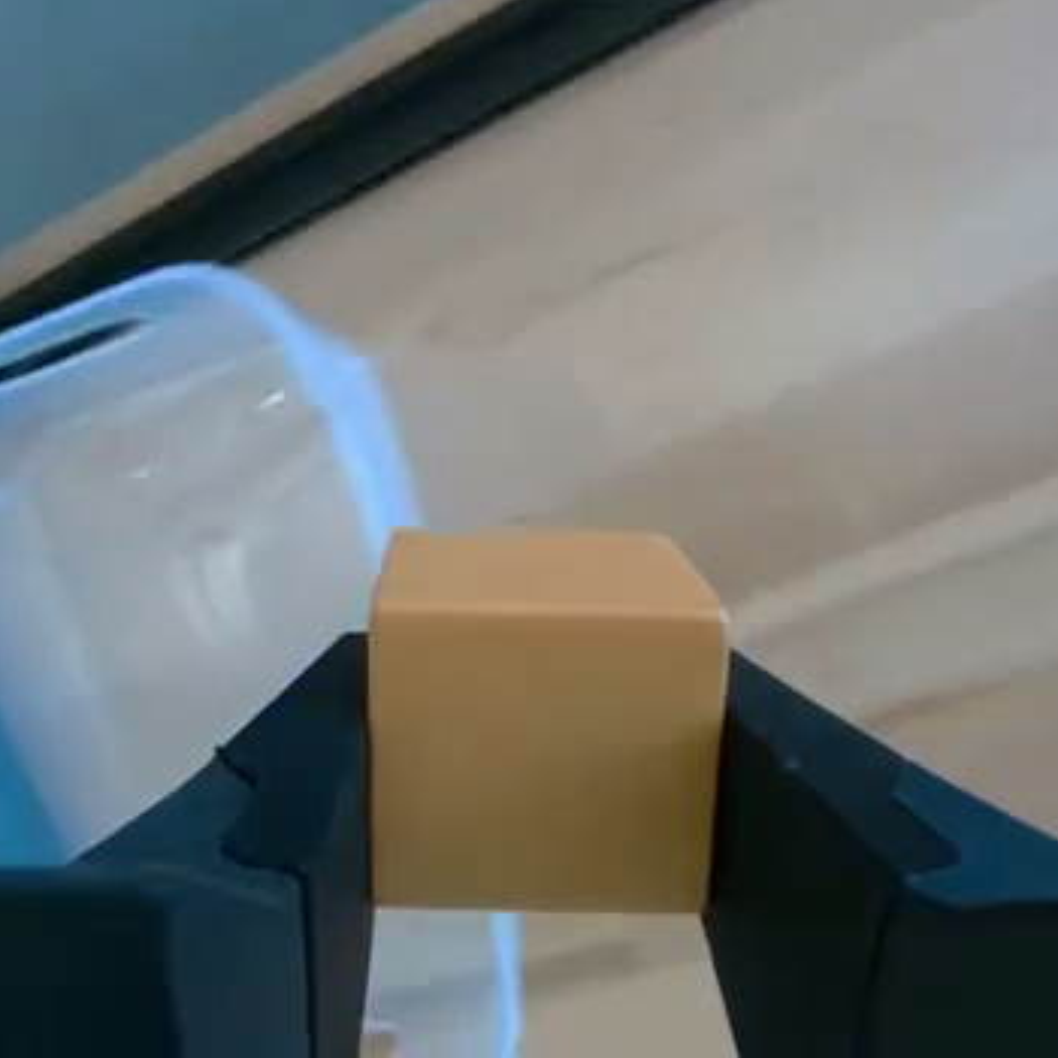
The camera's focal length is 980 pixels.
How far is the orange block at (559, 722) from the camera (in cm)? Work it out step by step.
Physical span ≈ 3.1 cm
Opposite edges: (366, 720), (719, 724)
Span in pixels = √((719 - 366)² + (724 - 720)²) = 353 px
Distance = focal length × physical span / span in pixels = 980 × 3.1 / 353 = 8.6 cm
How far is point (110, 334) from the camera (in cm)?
25.7
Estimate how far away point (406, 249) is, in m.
0.285
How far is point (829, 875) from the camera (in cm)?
6.7
